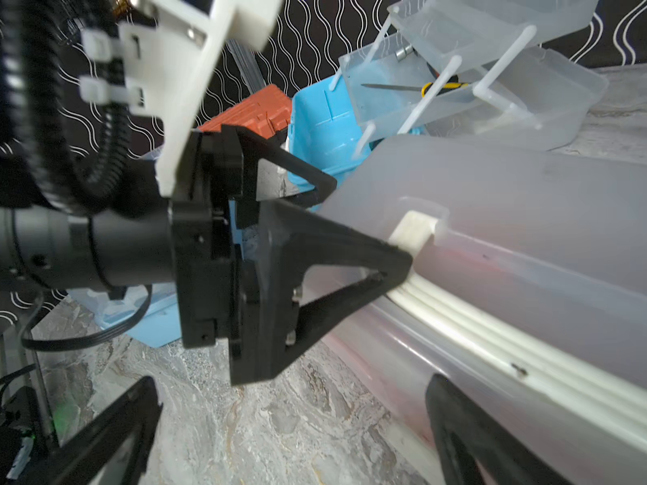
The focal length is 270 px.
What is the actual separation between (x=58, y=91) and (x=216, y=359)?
0.282m

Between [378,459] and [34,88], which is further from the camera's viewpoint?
[378,459]

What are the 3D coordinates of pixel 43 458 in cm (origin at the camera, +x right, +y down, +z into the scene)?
(-31.6, 22.8, 27.7)

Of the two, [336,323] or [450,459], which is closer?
[450,459]

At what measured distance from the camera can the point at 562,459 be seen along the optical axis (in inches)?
3.91

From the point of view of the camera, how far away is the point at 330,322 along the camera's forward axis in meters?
0.122

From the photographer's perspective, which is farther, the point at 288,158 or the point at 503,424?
the point at 288,158

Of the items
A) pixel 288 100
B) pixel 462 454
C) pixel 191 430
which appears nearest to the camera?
pixel 462 454

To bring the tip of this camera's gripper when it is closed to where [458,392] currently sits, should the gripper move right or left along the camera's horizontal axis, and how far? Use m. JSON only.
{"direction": "right", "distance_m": 0.052}

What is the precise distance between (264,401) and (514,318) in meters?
0.217

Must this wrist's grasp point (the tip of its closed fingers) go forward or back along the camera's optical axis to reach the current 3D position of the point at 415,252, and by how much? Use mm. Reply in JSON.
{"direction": "forward", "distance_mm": 52}

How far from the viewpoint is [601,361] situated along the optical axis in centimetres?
11.1

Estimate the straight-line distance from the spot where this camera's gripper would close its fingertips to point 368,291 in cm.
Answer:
5.2

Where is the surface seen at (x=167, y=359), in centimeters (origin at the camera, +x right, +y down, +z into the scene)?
(-18.8, 13.1, 31.0)

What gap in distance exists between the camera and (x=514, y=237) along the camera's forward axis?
0.455ft

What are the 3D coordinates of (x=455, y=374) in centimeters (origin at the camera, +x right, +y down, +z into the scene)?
(5.3, 5.0, 11.7)

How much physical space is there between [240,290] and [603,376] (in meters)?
0.123

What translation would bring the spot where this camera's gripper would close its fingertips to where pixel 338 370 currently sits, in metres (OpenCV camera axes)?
(0.022, 0.059, 0.158)

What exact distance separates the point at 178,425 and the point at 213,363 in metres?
0.060

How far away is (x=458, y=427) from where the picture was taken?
0.289 feet

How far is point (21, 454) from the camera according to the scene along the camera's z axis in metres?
0.274

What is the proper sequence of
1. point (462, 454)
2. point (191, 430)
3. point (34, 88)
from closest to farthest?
point (34, 88), point (462, 454), point (191, 430)

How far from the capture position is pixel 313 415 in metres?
0.235

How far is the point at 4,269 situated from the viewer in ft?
0.308

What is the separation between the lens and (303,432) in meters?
0.230

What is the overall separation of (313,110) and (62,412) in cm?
56.4

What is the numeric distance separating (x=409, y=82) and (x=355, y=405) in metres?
0.364
